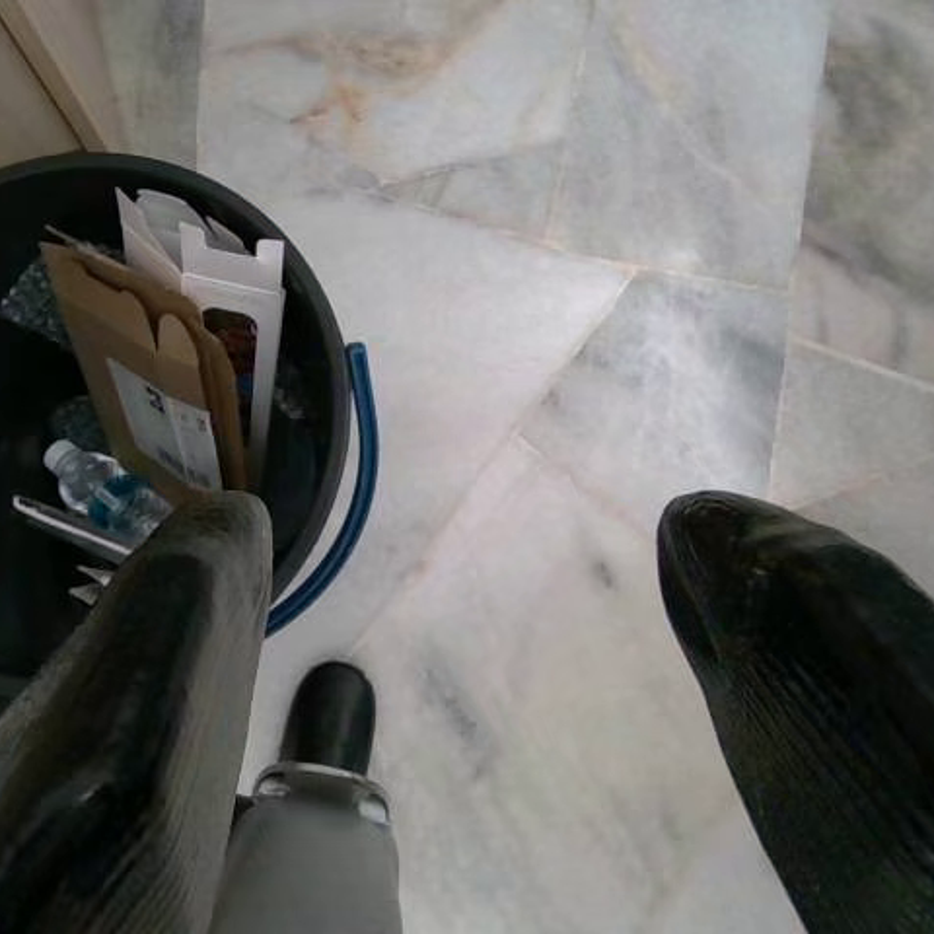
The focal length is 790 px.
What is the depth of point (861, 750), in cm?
6.1
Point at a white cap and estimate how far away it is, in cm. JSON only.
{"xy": [61, 448], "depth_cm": 61.6}
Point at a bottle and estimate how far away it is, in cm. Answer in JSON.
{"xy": [121, 504], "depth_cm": 59.3}
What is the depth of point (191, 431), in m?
0.497
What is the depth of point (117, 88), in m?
0.748
